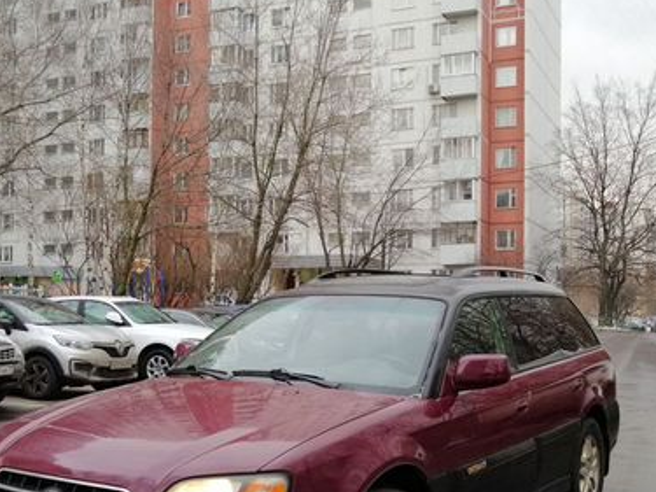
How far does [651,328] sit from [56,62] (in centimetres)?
6427

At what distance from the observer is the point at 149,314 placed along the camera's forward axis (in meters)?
15.7

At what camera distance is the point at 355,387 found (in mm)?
3846

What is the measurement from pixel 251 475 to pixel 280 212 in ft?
85.1

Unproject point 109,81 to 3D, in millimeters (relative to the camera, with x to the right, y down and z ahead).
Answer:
(-6102, -4562, 24089)

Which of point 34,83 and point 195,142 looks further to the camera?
point 195,142

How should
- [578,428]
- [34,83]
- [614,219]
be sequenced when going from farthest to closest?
[614,219], [34,83], [578,428]

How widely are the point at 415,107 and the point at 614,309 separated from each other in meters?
19.3

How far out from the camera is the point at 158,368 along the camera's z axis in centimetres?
1437

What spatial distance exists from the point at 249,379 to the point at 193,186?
25286mm

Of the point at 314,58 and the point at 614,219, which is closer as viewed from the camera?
the point at 314,58

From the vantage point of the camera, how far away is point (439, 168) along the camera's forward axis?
57186 millimetres

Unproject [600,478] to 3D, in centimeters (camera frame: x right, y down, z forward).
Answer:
(190, 162, 581)

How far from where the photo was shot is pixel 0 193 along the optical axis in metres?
24.2

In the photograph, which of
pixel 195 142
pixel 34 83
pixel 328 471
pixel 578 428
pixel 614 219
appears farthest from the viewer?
pixel 614 219

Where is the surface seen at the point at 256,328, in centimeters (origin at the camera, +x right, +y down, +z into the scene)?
(-40, 46, 469)

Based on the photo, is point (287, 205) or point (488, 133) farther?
point (488, 133)

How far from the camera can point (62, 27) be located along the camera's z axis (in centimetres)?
2119

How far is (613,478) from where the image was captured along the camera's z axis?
7.10 meters

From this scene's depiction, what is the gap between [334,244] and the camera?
45235mm

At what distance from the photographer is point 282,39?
1145 inches

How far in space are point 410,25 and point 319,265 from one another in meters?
17.6

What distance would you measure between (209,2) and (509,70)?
857 inches
